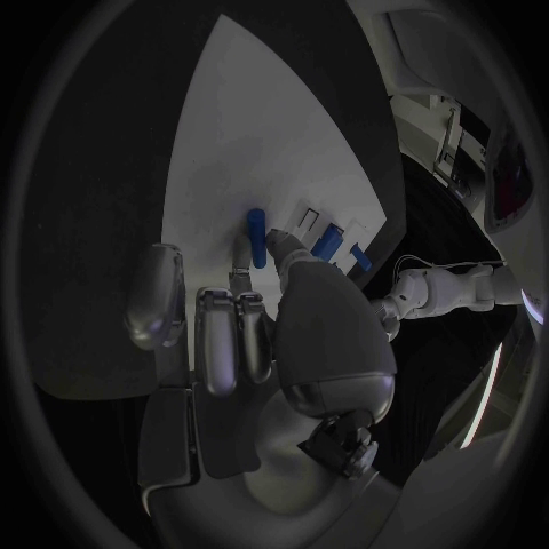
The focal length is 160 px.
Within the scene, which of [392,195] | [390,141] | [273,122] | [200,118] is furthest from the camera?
[392,195]

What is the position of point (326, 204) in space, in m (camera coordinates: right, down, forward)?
(0.065, -0.066, 0.166)

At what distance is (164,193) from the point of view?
80 millimetres

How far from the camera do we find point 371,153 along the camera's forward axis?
0.497ft

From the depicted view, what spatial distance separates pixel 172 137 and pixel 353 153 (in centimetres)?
17.4

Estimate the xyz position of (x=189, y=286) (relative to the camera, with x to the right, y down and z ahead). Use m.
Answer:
(-0.080, 0.010, 0.138)

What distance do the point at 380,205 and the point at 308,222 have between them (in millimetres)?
204

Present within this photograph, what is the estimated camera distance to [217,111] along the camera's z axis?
0.223 ft

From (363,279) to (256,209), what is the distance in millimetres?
531

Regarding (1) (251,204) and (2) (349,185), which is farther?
(2) (349,185)

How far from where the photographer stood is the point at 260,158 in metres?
0.100

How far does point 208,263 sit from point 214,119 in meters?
0.095

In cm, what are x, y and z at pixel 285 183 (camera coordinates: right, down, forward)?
(1.2, -6.3, 12.4)

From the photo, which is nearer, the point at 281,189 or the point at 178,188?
the point at 178,188

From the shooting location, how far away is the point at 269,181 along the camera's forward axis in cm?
11.6

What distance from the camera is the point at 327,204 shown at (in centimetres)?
16.7

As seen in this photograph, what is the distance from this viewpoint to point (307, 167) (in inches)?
4.89

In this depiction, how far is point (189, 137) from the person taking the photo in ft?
0.227

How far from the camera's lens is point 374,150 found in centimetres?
15.0

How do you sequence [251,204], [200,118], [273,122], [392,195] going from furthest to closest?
1. [392,195]
2. [251,204]
3. [273,122]
4. [200,118]

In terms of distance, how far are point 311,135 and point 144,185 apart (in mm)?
127

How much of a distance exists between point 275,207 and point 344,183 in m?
0.097

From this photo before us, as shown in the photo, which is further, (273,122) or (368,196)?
(368,196)
